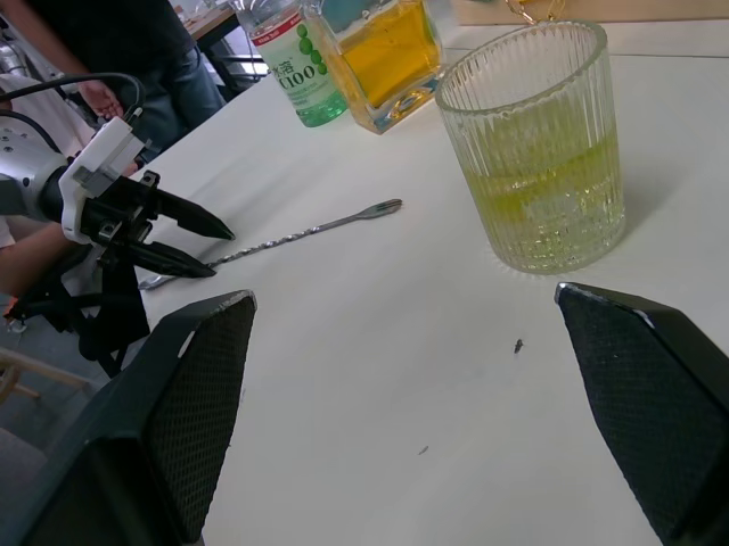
What depth would a depth sensor at the camera report for point (221, 431)?
3.2 inches.
What is the distance between the camera and point (534, 31)?
7.8 inches.
Please compute the straight-line distance between point (705, 339) and point (429, 198).
9.5 inches.
